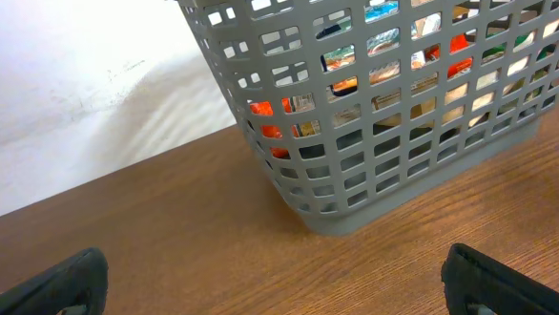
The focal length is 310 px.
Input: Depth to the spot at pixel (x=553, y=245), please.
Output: The spot at pixel (x=553, y=245) sits about 254 mm away.
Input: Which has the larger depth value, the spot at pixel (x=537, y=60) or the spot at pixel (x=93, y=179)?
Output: That would be the spot at pixel (x=93, y=179).
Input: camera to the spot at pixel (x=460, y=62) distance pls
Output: The depth is 262 mm.
